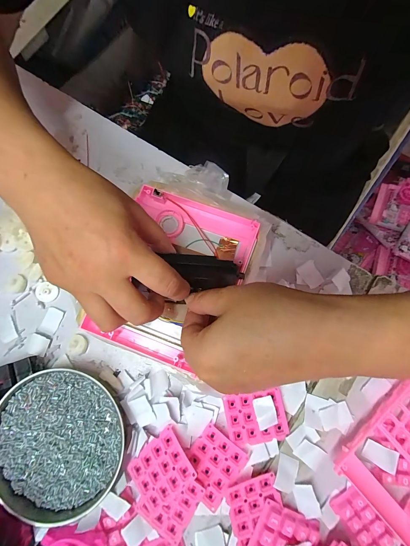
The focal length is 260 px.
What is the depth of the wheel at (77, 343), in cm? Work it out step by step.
Edges: (77, 333), (77, 355)
Physical size ≈ 2.4 cm
Size in the image = 355 − 333 = 22 px
Distance = focal length × physical size ÷ size in the image = 260 × 2.4 ÷ 22 = 28.4 cm
